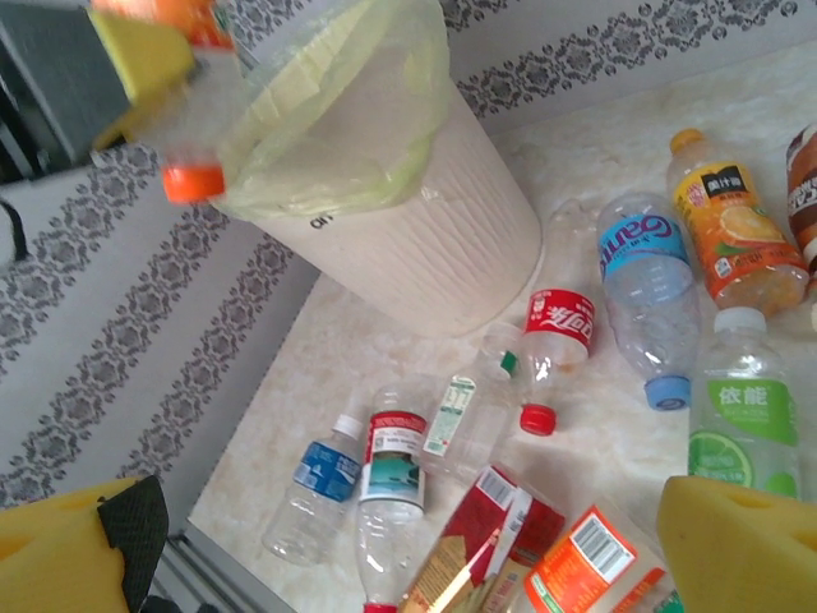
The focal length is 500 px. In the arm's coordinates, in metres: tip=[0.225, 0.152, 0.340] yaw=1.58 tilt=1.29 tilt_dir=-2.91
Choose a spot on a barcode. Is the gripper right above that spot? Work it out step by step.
Barcode: at (605, 554)
Going straight down, the gripper lands: below the picture
Gap right in the picture ≈ -0.050 m
Gap up in the picture ≈ 0.066 m
Picture right, in the arm's axes = (cos(yaw), sin(yaw)) = (cos(1.58), sin(1.58)) = (-0.009, 1.000)
Picture up, in the arm's axes = (-sin(yaw), cos(yaw)) = (-1.000, -0.009)
Move = gap right · picture right + gap up · picture up = -0.050 · (-0.009, 1.000) + 0.066 · (-1.000, -0.009) = (-0.066, -0.051) m
New position = tip + move = (0.225, 0.152) + (-0.066, -0.051) = (0.159, 0.101) m
Distance to move = √((-0.066)² + (-0.051)²) = 0.083 m
Lined up (within 0.02 m)? 0.083 ≥ 0.02, so no
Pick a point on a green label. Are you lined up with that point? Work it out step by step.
Green label: at (756, 405)
Going straight down, the gripper lands: below the picture
Gap right in the picture ≈ 0.065 m
Gap up in the picture ≈ 0.131 m
Picture right, in the arm's axes = (cos(yaw), sin(yaw)) = (cos(1.58), sin(1.58)) = (-0.009, 1.000)
Picture up, in the arm's axes = (-sin(yaw), cos(yaw)) = (-1.000, -0.009)
Move = gap right · picture right + gap up · picture up = 0.065 · (-0.009, 1.000) + 0.131 · (-1.000, -0.009) = (-0.132, 0.064) m
New position = tip + move = (0.225, 0.152) + (-0.132, 0.064) = (0.093, 0.216) m
Distance to move = √((-0.132)² + 0.064²) = 0.147 m
Lined up (within 0.02 m)? 0.147 ≥ 0.02, so no
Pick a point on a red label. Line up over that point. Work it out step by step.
Red label: at (563, 312)
Going straight down, the gripper lands: below the picture
Gap right in the picture ≈ -0.033 m
Gap up in the picture ≈ 0.267 m
Picture right, in the arm's axes = (cos(yaw), sin(yaw)) = (cos(1.58), sin(1.58)) = (-0.009, 1.000)
Picture up, in the arm's axes = (-sin(yaw), cos(yaw)) = (-1.000, -0.009)
Move = gap right · picture right + gap up · picture up = -0.033 · (-0.009, 1.000) + 0.267 · (-1.000, -0.009) = (-0.267, -0.035) m
New position = tip + move = (0.225, 0.152) + (-0.267, -0.035) = (-0.042, 0.117) m
Distance to move = √((-0.267)² + (-0.035)²) = 0.269 m
Lined up to begin with (within 0.02 m)? 0.269 ≥ 0.02, so no
